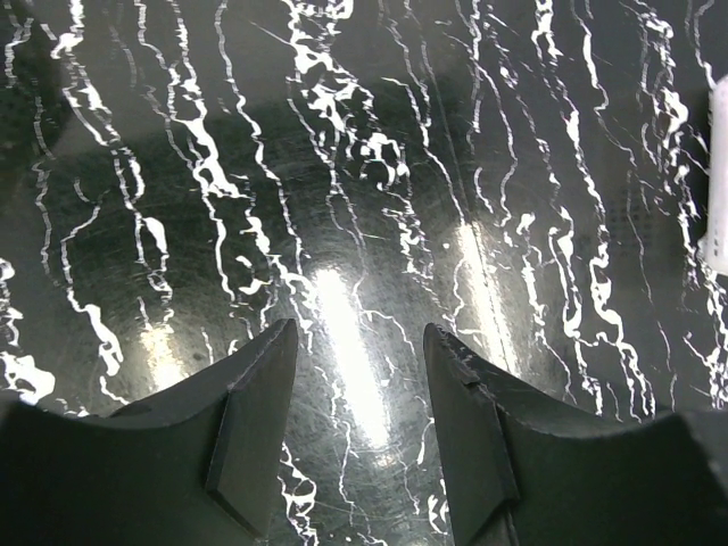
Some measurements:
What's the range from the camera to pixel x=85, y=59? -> I'd say 0.301 metres.
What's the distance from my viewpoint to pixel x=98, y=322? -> Pixel x=98, y=322 sits about 0.309 metres away.
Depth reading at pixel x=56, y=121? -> Around 0.298 metres.
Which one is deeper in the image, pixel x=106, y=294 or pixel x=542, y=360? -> I think pixel x=542, y=360.
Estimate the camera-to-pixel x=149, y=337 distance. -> 0.319 metres or so.
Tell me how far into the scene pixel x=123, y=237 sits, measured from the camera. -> 0.312 metres, roughly.
